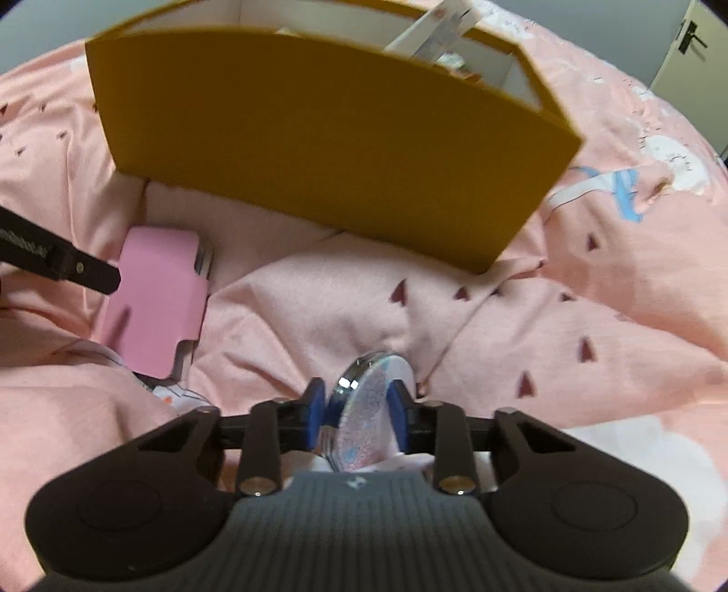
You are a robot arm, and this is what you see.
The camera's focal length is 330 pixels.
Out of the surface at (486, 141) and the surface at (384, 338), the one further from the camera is the surface at (384, 338).
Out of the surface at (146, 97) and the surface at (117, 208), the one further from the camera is the surface at (117, 208).
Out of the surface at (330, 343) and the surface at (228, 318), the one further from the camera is the surface at (228, 318).
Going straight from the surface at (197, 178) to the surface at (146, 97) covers 7.2cm.
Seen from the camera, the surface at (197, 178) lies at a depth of 20.8cm.
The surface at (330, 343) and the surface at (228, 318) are 7.9cm apart.
